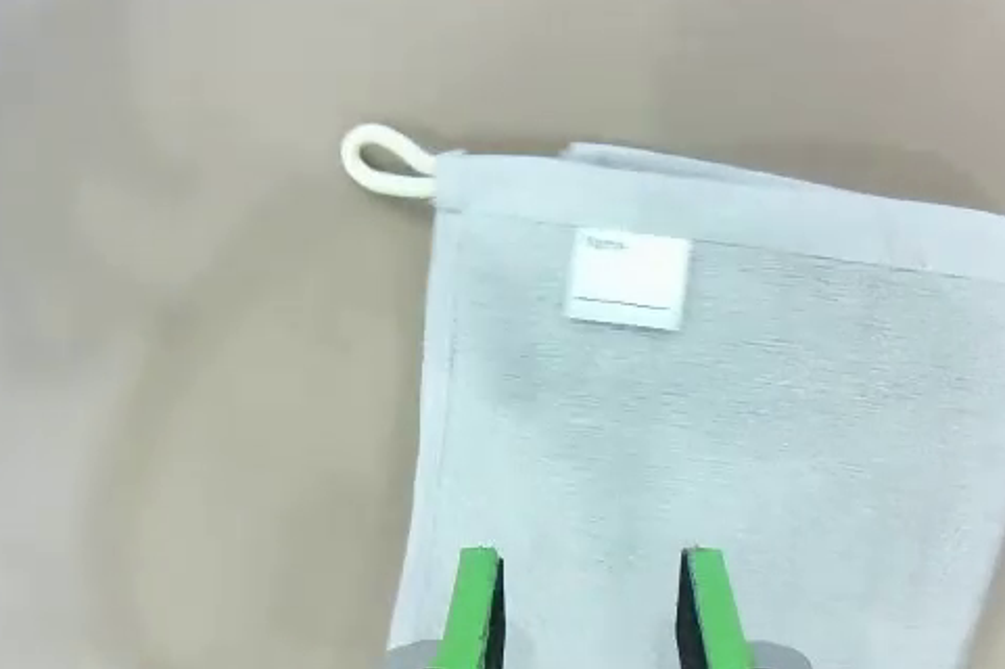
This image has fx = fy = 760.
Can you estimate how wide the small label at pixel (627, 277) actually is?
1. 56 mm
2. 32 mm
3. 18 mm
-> 2. 32 mm
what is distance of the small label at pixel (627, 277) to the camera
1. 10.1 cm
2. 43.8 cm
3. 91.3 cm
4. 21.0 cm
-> 4. 21.0 cm
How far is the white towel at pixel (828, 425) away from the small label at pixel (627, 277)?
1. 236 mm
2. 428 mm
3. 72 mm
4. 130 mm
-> 3. 72 mm
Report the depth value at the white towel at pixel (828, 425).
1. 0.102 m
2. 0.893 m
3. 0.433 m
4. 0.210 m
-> 4. 0.210 m
